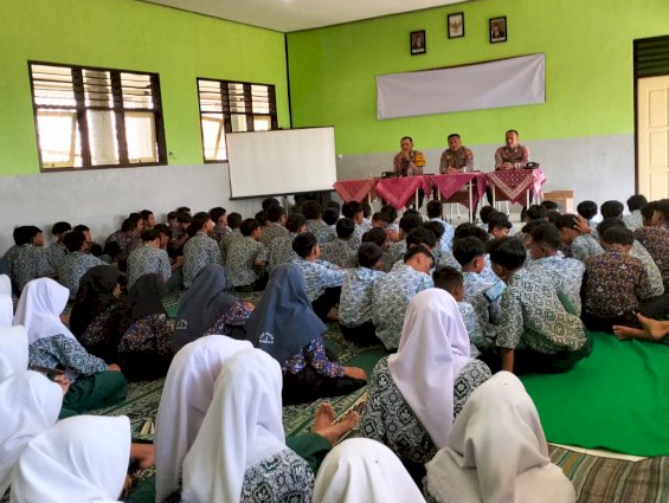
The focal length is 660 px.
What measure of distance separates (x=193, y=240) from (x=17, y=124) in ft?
8.49

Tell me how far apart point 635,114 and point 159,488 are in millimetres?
8671

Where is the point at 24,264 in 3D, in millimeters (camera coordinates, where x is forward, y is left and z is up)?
(6027, 2875, -121)

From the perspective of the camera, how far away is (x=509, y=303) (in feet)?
10.7

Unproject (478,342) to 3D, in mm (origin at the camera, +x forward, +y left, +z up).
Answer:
(3492, -750, -475)

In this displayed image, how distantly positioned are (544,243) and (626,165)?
5.78 meters

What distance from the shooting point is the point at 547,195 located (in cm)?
895

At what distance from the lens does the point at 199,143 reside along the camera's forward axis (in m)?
9.21

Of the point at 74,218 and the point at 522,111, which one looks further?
the point at 522,111

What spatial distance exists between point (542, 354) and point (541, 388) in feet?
0.62

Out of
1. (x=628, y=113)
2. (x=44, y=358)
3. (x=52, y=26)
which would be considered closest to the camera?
(x=44, y=358)

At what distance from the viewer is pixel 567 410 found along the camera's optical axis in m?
3.02

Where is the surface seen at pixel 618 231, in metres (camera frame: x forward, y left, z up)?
(4.03, -1.69, 0.12)

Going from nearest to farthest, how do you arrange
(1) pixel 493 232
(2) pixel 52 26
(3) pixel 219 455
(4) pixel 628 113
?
(3) pixel 219 455, (1) pixel 493 232, (2) pixel 52 26, (4) pixel 628 113

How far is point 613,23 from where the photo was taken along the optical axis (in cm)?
887

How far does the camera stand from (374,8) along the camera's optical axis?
9.74 metres

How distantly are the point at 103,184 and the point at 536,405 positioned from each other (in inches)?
242

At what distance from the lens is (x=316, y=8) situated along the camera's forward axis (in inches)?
374

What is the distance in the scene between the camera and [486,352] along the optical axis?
11.6 feet

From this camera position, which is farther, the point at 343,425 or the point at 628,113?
the point at 628,113

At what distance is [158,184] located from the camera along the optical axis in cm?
853

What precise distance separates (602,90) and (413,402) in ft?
26.6

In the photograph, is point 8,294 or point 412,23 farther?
point 412,23
